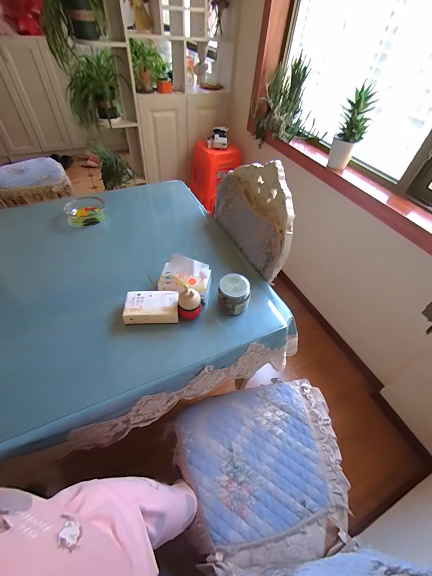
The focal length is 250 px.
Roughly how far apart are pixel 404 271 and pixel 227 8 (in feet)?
6.440

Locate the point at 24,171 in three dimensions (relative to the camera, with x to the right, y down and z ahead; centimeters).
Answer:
(-127.0, -77.5, 168.0)

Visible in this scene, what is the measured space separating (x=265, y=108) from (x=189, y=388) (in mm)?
1667

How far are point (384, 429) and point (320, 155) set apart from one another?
5.137 feet

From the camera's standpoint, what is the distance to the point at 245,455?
0.830 meters

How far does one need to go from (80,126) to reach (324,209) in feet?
5.023

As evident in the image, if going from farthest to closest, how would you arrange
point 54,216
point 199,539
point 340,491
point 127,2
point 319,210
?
point 127,2, point 319,210, point 54,216, point 340,491, point 199,539

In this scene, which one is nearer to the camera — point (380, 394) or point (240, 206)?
point (240, 206)

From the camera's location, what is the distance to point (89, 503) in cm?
40.2

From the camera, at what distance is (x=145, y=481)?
597mm

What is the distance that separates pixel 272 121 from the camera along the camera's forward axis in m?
1.557

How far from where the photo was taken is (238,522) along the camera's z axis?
0.724 metres

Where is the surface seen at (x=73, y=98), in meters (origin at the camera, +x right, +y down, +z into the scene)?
(-0.825, -1.097, 1.467)

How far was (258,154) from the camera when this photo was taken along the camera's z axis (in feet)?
5.532

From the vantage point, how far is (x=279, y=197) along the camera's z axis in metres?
0.856

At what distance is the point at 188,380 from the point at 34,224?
93.8cm

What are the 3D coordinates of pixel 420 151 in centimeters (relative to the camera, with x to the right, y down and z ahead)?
(85.5, -57.1, 105.9)

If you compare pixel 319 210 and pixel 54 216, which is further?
pixel 319 210

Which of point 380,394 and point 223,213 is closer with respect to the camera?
point 223,213

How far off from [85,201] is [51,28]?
906mm

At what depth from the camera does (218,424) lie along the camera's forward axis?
0.882 meters

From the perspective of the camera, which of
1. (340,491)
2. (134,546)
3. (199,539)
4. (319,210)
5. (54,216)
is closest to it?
(134,546)

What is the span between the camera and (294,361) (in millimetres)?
1576
